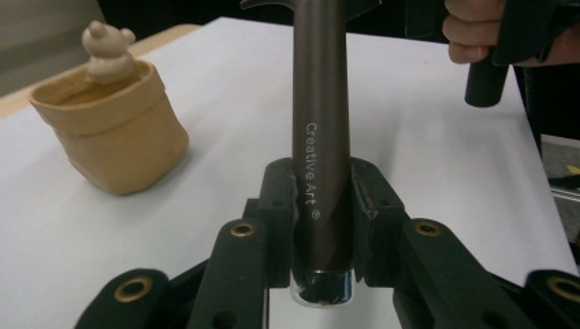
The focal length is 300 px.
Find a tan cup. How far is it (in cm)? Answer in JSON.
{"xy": [119, 132], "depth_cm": 18.8}
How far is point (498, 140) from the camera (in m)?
0.277
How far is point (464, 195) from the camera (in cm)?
22.2
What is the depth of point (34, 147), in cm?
26.5
